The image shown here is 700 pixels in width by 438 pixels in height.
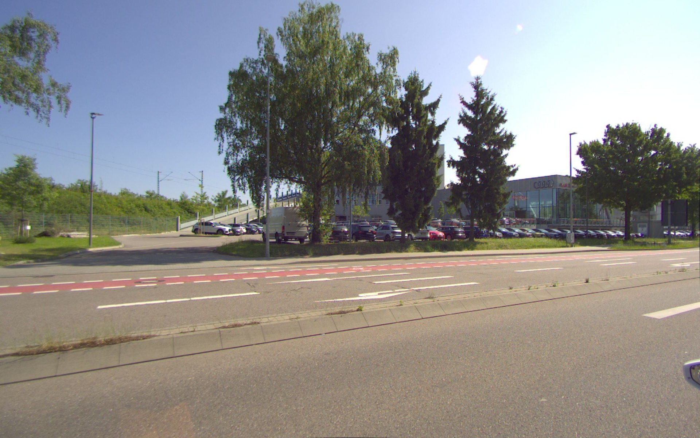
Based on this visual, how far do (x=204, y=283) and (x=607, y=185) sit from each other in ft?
148

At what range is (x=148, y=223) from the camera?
51.4 metres

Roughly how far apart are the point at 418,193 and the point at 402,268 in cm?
1420

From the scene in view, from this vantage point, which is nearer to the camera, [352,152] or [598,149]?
[352,152]

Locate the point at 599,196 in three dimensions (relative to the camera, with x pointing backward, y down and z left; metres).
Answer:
(-46.43, -3.09, -31.99)

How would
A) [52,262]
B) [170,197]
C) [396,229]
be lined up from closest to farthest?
[52,262] < [396,229] < [170,197]

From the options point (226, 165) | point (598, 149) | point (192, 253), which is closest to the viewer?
point (192, 253)

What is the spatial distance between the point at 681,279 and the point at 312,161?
54.0ft

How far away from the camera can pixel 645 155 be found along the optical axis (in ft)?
135

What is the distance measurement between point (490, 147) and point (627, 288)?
2297 centimetres

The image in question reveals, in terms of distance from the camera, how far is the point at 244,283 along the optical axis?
29.8 ft

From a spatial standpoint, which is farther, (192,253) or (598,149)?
(598,149)

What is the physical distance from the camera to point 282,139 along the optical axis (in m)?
21.2

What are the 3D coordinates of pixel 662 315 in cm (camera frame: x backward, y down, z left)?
(-591, 149, -511)

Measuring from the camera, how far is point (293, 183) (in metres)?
25.3

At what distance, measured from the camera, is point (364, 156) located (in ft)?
67.1

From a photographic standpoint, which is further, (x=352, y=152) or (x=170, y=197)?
(x=170, y=197)

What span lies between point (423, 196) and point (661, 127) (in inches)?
1354

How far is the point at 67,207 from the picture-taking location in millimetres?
41266

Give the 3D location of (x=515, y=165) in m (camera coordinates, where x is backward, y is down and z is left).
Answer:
(-28.56, -4.32, -12.98)

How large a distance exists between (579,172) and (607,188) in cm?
631

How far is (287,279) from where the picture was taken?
32.4 feet

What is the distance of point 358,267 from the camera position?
1320 cm
